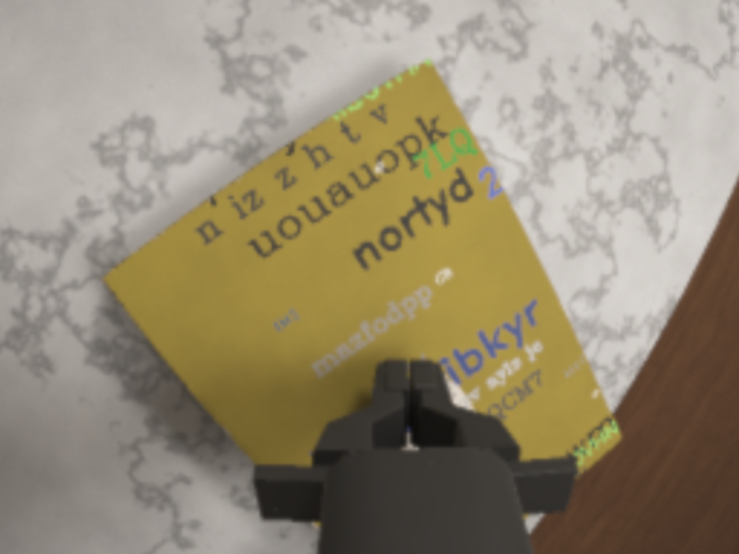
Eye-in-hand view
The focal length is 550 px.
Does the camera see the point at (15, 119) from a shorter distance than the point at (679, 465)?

Yes

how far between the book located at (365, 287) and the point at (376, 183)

35 millimetres

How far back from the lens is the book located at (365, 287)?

185 millimetres

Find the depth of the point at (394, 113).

176 millimetres

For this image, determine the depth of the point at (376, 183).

179 millimetres

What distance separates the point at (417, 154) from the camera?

181 millimetres

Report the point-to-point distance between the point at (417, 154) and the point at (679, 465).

1746 millimetres

